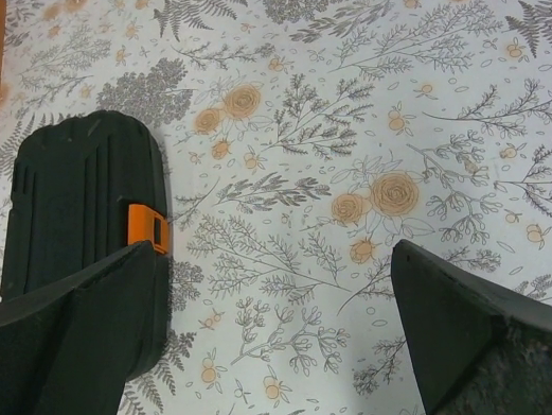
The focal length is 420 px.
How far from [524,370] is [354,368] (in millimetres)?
269

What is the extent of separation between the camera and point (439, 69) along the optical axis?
0.370m

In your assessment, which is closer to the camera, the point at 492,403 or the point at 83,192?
the point at 492,403

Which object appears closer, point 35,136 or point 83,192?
point 83,192

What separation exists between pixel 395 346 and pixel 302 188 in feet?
0.500

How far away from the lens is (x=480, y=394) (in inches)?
3.40

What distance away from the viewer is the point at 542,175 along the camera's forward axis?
12.61 inches

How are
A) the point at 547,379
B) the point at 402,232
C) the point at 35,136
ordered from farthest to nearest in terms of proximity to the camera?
the point at 35,136, the point at 402,232, the point at 547,379

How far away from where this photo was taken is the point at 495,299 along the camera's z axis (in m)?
0.091

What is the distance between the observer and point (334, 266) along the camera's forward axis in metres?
0.348

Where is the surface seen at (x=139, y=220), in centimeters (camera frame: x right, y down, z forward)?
(-11.7, 1.1, 35.2)

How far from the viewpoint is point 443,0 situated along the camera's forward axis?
0.389 meters

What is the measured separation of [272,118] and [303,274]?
0.156m

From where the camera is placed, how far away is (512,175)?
0.327 meters

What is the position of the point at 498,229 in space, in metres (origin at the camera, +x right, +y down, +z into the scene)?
(0.171, 0.017, 0.319)

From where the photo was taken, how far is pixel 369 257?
1.122 ft

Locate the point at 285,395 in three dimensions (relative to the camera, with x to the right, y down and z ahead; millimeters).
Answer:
(7, 149, 330)

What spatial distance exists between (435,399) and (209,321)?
0.281 meters

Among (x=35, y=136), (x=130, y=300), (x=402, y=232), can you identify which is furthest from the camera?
(x=35, y=136)

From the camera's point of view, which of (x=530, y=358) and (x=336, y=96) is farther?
(x=336, y=96)

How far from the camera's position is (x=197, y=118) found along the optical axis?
0.435m

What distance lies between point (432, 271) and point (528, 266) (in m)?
0.243

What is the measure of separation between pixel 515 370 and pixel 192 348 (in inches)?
12.88
